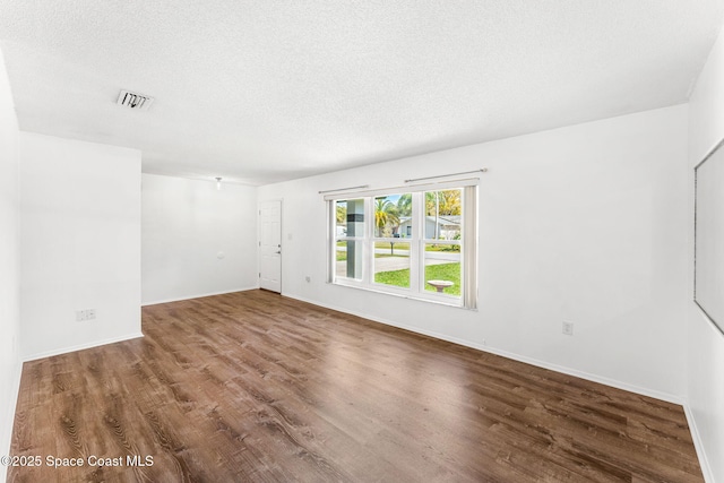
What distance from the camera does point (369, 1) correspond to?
1464mm

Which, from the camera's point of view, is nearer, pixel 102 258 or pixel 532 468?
pixel 532 468

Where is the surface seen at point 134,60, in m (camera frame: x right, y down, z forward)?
(-1.42, -1.13, 1.98)

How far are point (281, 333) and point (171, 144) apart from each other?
2.77m

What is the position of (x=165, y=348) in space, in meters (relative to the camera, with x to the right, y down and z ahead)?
(-2.33, 1.28, 3.78)

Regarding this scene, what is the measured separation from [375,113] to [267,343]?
2.97 metres

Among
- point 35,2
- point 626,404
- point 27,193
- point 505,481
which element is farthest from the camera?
point 27,193

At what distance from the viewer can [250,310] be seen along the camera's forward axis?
558 centimetres

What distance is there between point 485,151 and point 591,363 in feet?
8.08

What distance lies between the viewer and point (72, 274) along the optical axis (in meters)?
3.74

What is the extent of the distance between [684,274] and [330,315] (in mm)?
4274

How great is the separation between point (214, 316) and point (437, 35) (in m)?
5.05

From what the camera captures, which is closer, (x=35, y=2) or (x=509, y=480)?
(x=35, y=2)

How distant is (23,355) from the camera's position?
11.2ft

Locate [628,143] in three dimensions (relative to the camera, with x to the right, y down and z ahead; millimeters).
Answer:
(2402, -887, 2871)

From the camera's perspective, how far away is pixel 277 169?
5.38 m

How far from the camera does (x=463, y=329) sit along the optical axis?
13.0 ft

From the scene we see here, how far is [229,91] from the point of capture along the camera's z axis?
2424 millimetres

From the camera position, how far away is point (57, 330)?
3654mm

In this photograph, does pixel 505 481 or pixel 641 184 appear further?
pixel 641 184

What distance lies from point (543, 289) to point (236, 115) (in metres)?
3.50

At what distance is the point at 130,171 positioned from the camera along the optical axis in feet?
13.6

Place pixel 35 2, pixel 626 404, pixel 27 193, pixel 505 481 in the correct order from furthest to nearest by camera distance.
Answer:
pixel 27 193
pixel 626 404
pixel 505 481
pixel 35 2
